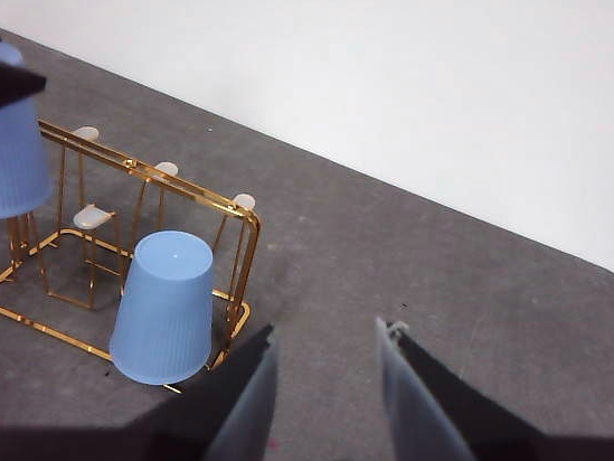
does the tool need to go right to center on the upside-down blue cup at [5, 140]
No.
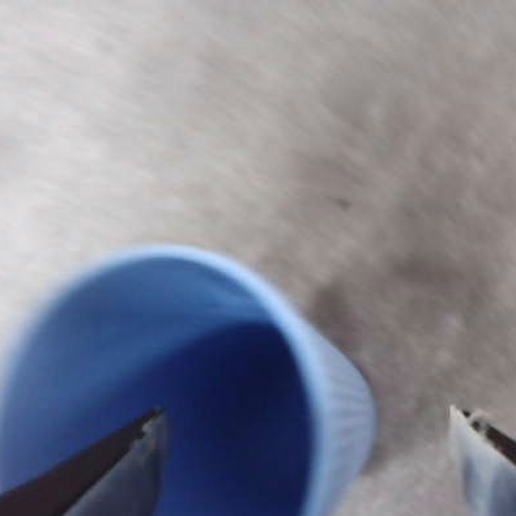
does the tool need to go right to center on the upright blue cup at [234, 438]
No.
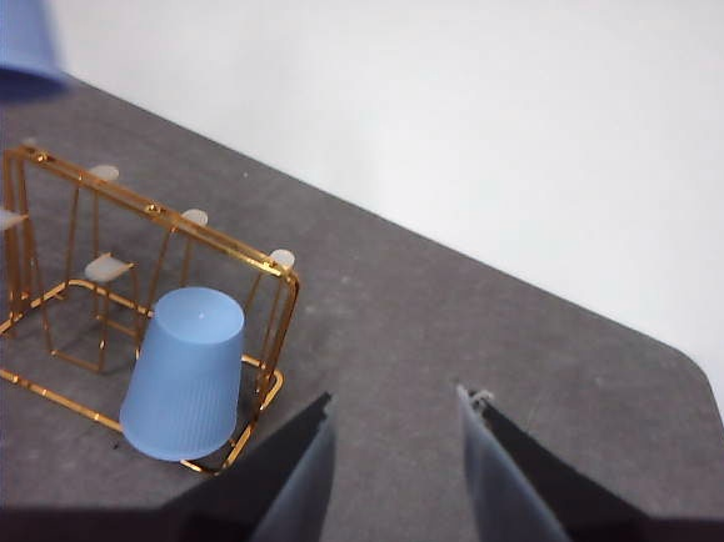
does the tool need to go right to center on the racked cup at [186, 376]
No.
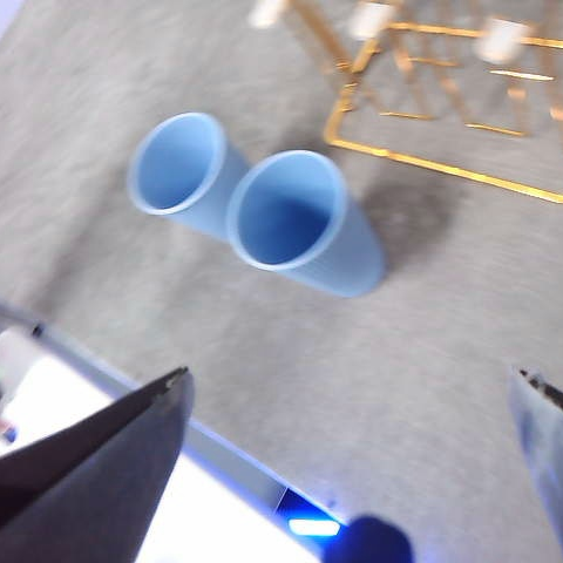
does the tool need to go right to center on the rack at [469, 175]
Yes.
